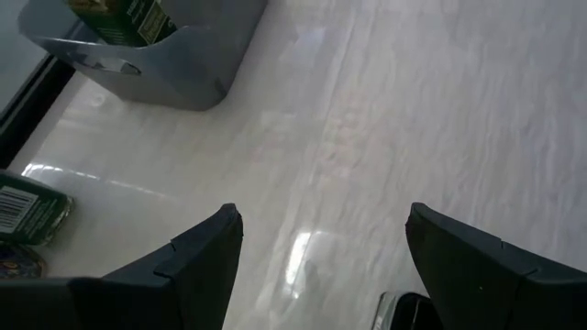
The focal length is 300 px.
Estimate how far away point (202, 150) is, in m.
0.242
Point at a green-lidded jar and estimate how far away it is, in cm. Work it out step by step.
Pixel: (35, 206)
Opposite edges: (36, 181), (36, 244)
Span in pixels = 244 - 181 = 63 px
True span ≈ 4.7 cm
Depth = focal length · true span / span in pixels = 300 · 4.7 / 63 = 22.4 cm
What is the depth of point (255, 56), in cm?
27.3
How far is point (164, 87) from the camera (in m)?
0.224
